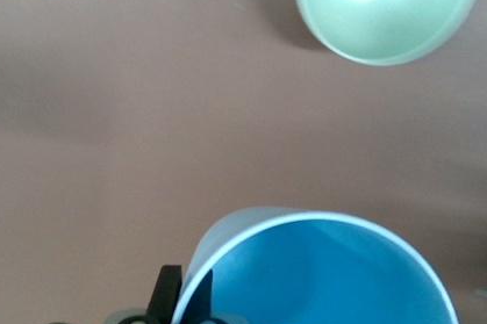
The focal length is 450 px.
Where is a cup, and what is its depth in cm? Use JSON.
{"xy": [329, 275], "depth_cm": 18.9}
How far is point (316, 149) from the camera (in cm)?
43.9
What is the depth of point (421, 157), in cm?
44.1
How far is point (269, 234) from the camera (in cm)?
20.1
